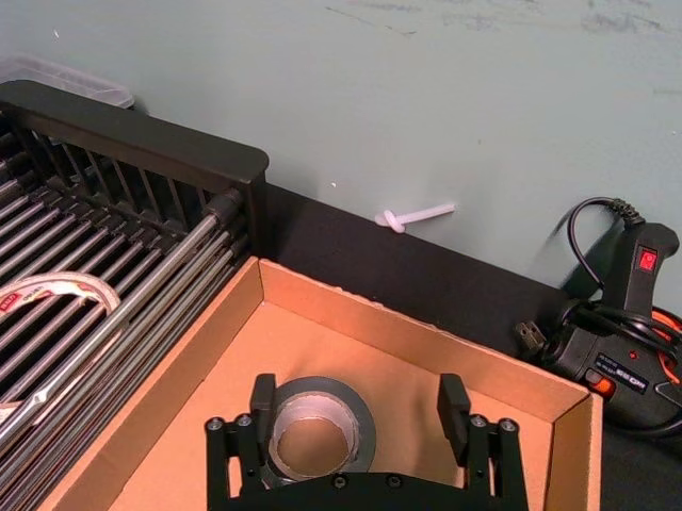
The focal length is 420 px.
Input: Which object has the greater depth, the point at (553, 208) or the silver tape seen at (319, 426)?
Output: point at (553, 208)
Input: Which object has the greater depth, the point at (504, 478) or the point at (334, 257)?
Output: point at (334, 257)
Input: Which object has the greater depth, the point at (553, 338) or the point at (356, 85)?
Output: point at (356, 85)
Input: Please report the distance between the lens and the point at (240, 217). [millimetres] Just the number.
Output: 247
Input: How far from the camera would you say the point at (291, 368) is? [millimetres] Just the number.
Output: 253
